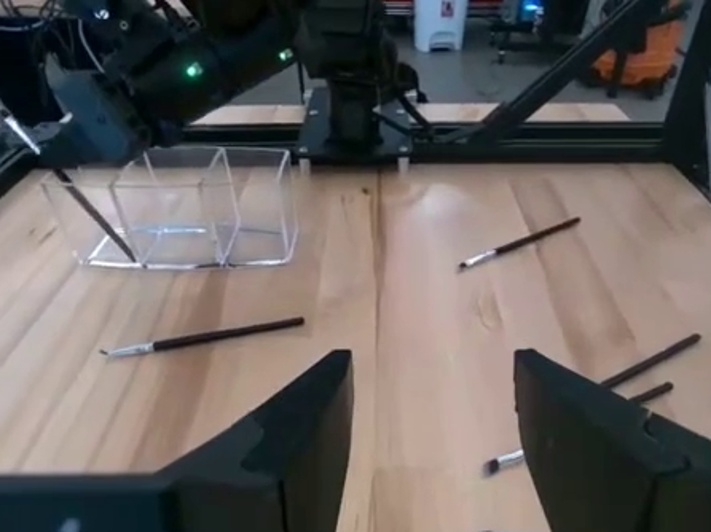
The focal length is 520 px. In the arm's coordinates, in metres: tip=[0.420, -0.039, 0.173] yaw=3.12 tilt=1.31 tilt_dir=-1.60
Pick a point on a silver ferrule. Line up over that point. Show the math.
Silver ferrule: at (145, 348)
Spot straight below the gripper: below the image
Gap right in the image ≈ -0.178 m
Gap up in the image ≈ 0.191 m
Image right, in the arm's axes = (cos(yaw), sin(yaw)) = (cos(3.12), sin(3.12)) = (-1.000, 0.022)
Image up, in the arm's axes = (-sin(yaw), cos(yaw)) = (-0.022, -1.000)
Move = gap right · image right + gap up · image up = -0.178 · (-1.000, 0.022) + 0.191 · (-0.022, -1.000) = (0.174, -0.195) m
New position = tip + move = (0.420, -0.039) + (0.174, -0.195) = (0.594, -0.234) m
Distance to move = √(0.174² + (-0.195)²) = 0.261 m
Lined up before moving (within 0.02 m)? 0.261 ≥ 0.02, so no
